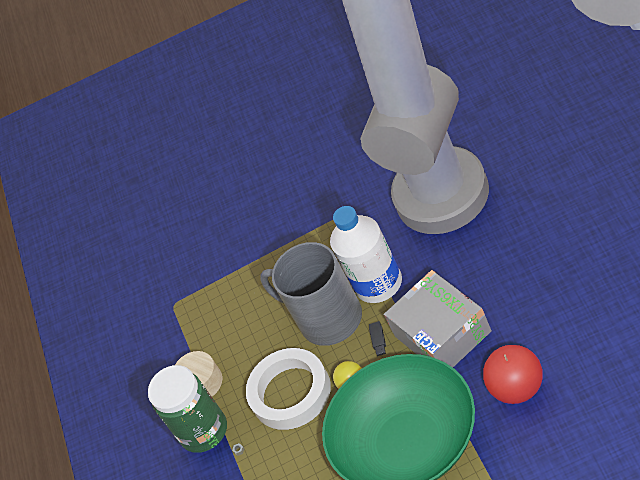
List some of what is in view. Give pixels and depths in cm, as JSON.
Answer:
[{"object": "bowl", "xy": [399, 420], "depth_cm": 199.1}]

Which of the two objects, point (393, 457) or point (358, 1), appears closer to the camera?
point (358, 1)

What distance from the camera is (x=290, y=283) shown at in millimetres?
2099

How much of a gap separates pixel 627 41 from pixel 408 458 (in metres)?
0.703

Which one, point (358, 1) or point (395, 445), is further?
point (395, 445)

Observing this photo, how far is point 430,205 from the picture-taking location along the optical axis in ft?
7.024

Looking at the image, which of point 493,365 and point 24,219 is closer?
point 493,365

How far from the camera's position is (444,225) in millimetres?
2133

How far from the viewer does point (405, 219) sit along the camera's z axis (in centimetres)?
215.8

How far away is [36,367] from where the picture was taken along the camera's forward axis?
11.101 feet

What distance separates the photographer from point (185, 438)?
2.029 metres

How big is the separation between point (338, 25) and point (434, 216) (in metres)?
0.462

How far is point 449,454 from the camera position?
1931 mm

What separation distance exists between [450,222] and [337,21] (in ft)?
1.577

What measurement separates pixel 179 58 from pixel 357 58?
30.7 cm

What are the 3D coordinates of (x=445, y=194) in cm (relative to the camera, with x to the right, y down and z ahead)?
(16.8, -6.1, 212.8)

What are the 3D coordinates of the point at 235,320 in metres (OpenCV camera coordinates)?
(-0.115, 0.110, 2.174)

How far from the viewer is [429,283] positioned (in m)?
2.037
